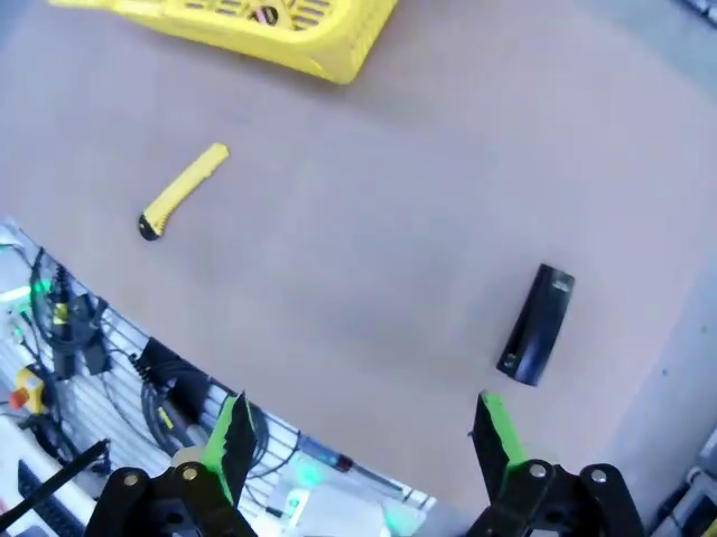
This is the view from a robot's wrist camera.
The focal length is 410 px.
The camera is separated from point column 47, row 213 by 18.8 inches.
Checking point column 176, row 256 against point column 577, row 83, the one with less depth is point column 577, row 83.
Between point column 546, row 271 and point column 250, row 366, the nearer to the camera turns out to be point column 546, row 271.
Between point column 194, row 429 and point column 379, row 148, the one that lies farther from the camera is point column 194, row 429.
The distance from point column 379, row 148 to point column 194, row 429 is 20.1 inches.
